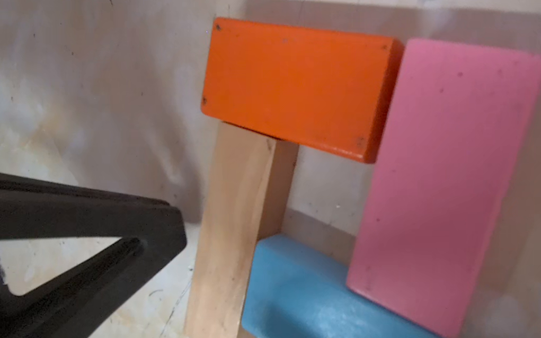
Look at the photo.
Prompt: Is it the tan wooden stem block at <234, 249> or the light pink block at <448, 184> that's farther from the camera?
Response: The tan wooden stem block, I'd say.

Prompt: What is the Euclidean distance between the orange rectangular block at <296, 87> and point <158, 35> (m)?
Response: They're about 0.083 meters apart.

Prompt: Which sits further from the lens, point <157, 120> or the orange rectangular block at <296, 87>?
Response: Looks like point <157, 120>.

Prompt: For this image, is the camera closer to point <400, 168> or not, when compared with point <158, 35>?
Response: yes

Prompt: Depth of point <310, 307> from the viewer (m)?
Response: Estimated at 0.099 meters.

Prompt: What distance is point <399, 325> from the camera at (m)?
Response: Its depth is about 0.084 meters.

